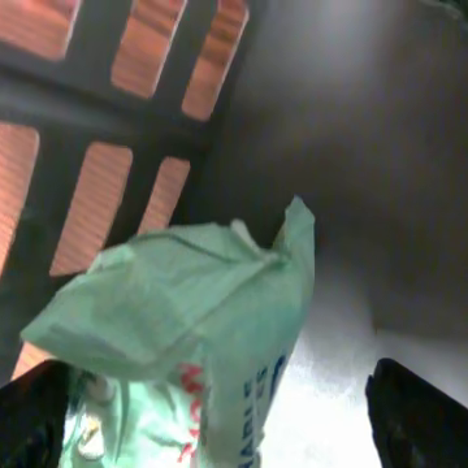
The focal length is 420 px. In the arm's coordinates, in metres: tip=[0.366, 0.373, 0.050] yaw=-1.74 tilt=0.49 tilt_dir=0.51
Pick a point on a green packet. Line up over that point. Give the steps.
Green packet: pixel (186, 312)
Spot straight below the gripper: (209, 383)
Gap right in the image ≈ 0.000 m
Gap up in the image ≈ 0.021 m
Image right, in the arm's axes = (cos(yaw), sin(yaw)) = (cos(-1.74), sin(-1.74)) = (-0.168, -0.986)
Image up, in the arm's axes = (-sin(yaw), cos(yaw)) = (0.986, -0.168)
Move = gap right * image right + gap up * image up = 0.000 * (-0.168, -0.986) + 0.021 * (0.986, -0.168) = (0.021, -0.004) m
Target = tip + move = (0.366, 0.373) + (0.021, -0.004) = (0.387, 0.369) m
Length of the move = sqrt(0.021^2 + (-0.004)^2) = 0.021 m
Lined up before the move (within 0.02 m)? 0.021 >= 0.02, so no
